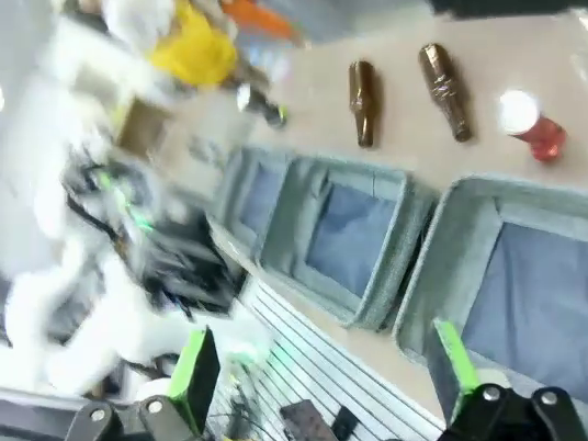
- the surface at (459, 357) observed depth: 11.0 cm
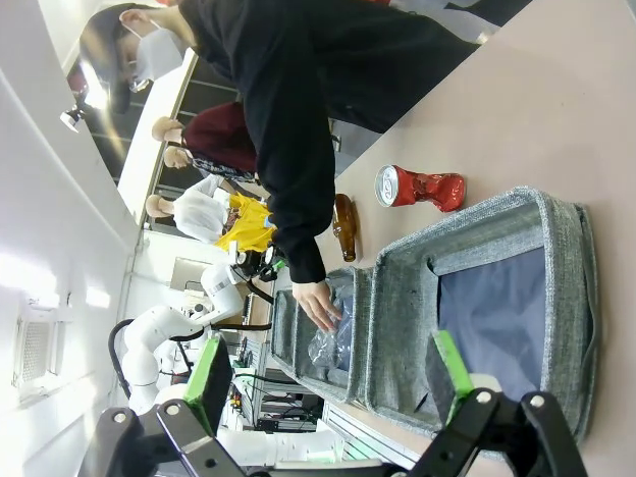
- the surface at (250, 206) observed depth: 269.7 cm
